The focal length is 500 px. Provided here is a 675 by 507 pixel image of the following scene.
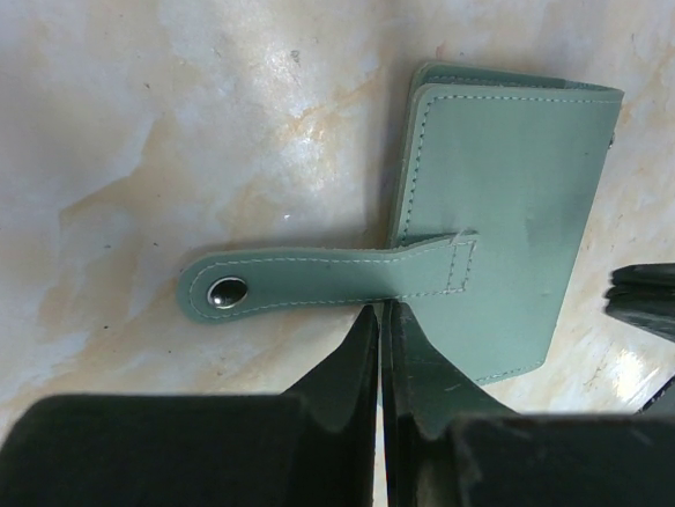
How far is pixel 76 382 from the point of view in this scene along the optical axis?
0.119 metres

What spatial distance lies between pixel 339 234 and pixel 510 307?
7.0cm

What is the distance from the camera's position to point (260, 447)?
3.5 centimetres

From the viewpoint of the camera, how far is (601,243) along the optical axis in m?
0.216

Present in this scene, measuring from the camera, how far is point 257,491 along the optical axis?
0.110ft

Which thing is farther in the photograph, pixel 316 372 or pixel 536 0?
pixel 536 0

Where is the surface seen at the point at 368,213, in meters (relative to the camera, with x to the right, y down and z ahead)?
(0.009, -0.011, 0.141)

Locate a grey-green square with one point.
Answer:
(513, 192)

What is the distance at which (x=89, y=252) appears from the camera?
10.8 centimetres

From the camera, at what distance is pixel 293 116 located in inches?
4.63

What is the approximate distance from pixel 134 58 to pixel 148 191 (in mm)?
26

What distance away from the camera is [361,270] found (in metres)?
0.136

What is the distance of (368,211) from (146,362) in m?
0.068

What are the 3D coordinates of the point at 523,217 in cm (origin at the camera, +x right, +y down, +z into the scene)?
(5.8, -1.1, 15.2)

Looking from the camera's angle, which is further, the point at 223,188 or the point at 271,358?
the point at 271,358

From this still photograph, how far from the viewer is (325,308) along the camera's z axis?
14.7 centimetres

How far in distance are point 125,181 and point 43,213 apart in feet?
0.052

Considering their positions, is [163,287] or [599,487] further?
[163,287]
